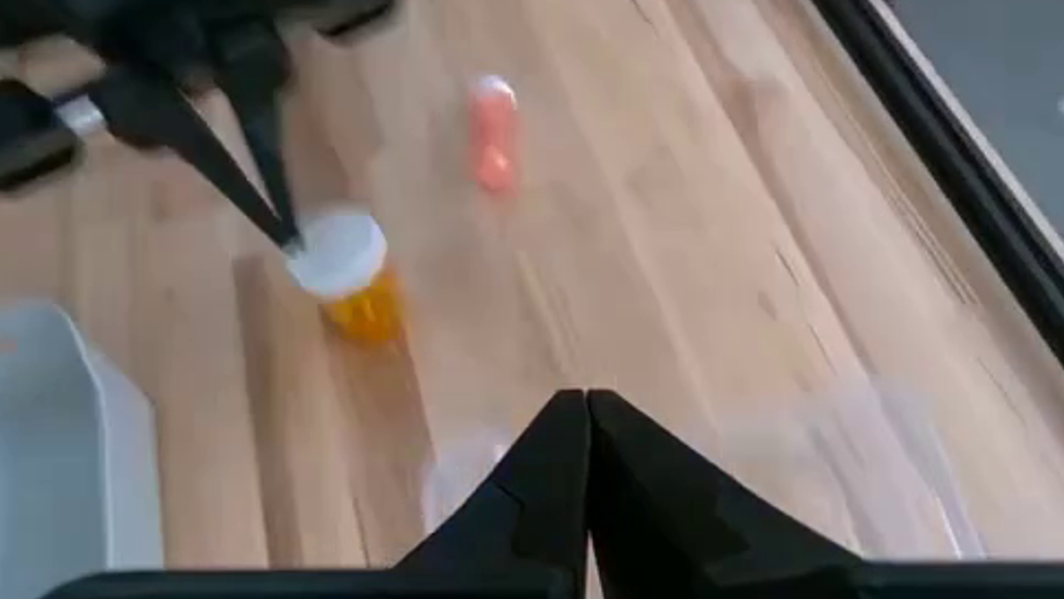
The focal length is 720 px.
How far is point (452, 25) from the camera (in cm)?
48.6
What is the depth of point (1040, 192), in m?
1.454
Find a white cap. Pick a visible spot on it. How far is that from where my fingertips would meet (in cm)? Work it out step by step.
Where the fingertips would meet: at (597, 413), depth ≈ 10.9 cm
White cap: at (338, 260), depth ≈ 32.0 cm
Forward = object depth - fingertip depth = 32.0 - 10.9 = 21.1 cm
Right of the fingertips ≈ -9.6 cm
Down from the fingertips ≈ -3.3 cm
Distance = √(forward² + right² + down²) = √(21.1² + (-9.6)² + (-3.3)²) = 23.4 cm
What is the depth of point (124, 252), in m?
0.412
